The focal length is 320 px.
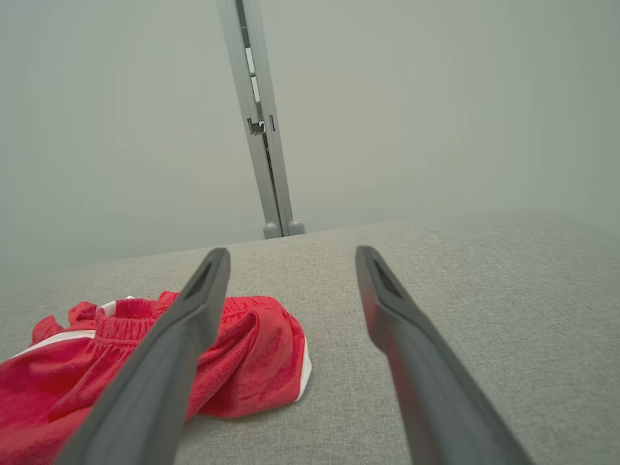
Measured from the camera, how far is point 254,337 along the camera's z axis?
203 millimetres

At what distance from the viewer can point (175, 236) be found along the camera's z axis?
821 mm

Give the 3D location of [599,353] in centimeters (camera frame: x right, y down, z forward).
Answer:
(20.8, 8.7, 24.0)

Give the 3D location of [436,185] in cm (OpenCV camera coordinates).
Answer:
(30.0, -11.1, 78.6)

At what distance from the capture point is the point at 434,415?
0.201ft

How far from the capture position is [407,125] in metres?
0.72

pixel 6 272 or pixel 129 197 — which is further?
pixel 6 272

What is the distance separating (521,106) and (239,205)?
66.6cm

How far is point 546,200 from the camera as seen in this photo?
0.81 m

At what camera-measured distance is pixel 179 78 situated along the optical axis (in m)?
0.66

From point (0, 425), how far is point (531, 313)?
1.348ft

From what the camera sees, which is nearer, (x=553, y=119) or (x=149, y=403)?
(x=149, y=403)

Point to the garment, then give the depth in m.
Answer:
(62, 387), 0.212 m

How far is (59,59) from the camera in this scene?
62.2 cm

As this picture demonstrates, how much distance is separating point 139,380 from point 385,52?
738 millimetres

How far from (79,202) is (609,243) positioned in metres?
1.01

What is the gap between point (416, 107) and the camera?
27.75 inches

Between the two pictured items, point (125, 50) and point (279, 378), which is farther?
point (125, 50)
